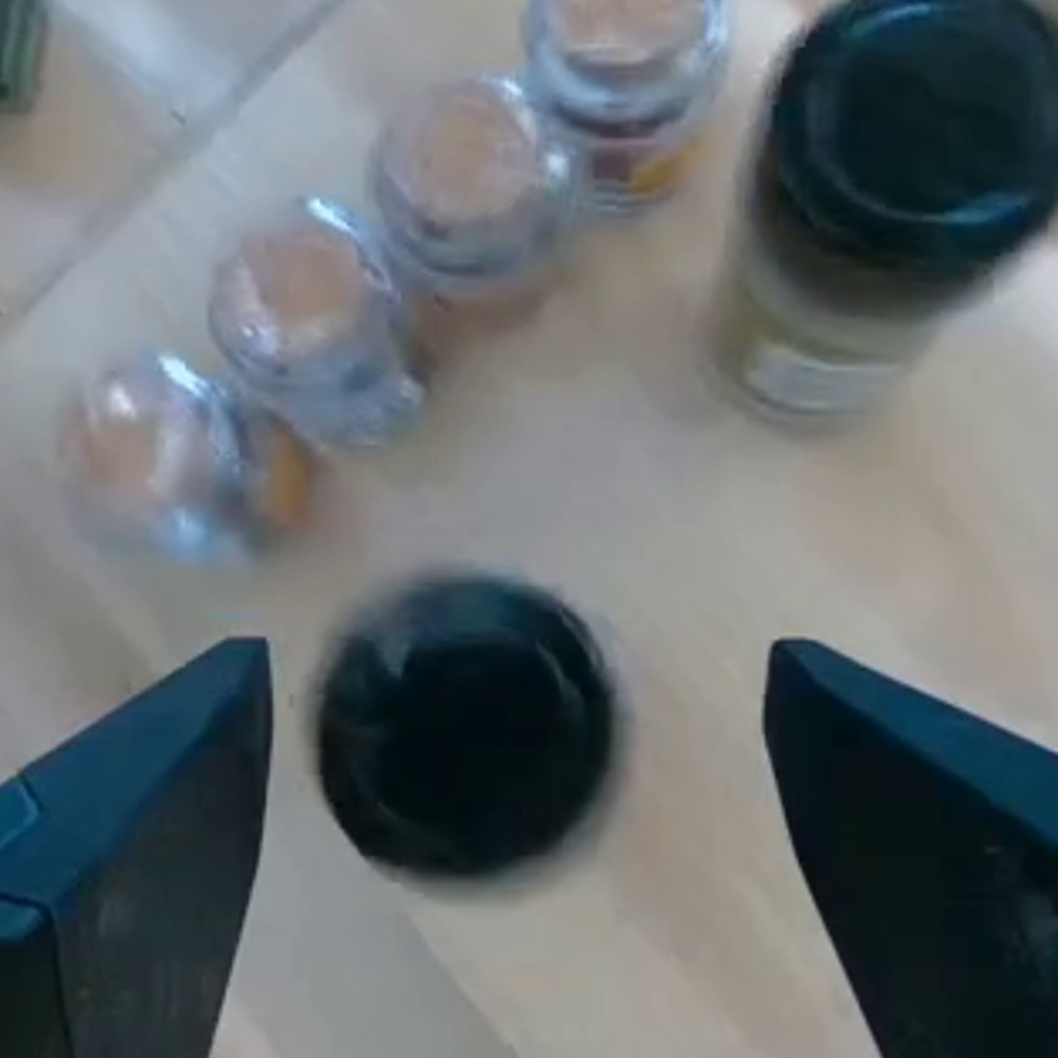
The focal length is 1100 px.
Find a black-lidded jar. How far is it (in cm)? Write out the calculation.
Pixel: (921, 149)
Edges: (776, 92), (984, 289)
Apparent span = √((984 - 776)² + (289 - 92)²) = 286 px
Physical span ≈ 3.9 cm
Distance = focal length × physical span / apparent span = 1100 × 3.9 / 286 = 15.0 cm
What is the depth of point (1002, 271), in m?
0.147
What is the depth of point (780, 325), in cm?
18.6
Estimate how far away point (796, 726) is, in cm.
9.8
